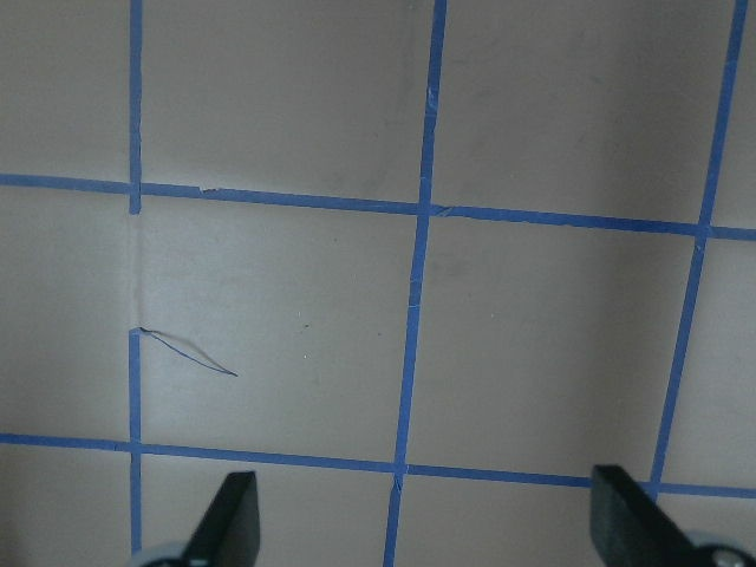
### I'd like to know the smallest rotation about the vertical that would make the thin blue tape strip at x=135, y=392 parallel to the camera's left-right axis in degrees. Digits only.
85

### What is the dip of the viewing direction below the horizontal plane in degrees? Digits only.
79

